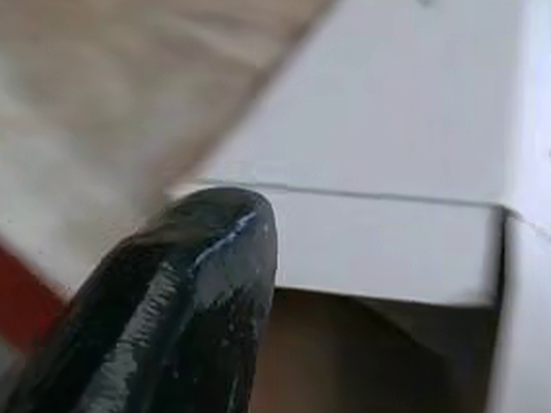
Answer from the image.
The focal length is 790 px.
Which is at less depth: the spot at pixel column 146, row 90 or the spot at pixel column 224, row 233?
spot at pixel column 224, row 233
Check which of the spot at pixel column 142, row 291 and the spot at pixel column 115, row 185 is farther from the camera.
spot at pixel column 115, row 185
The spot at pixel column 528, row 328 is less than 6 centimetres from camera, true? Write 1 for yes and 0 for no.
0
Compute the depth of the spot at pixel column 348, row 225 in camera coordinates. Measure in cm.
12.3
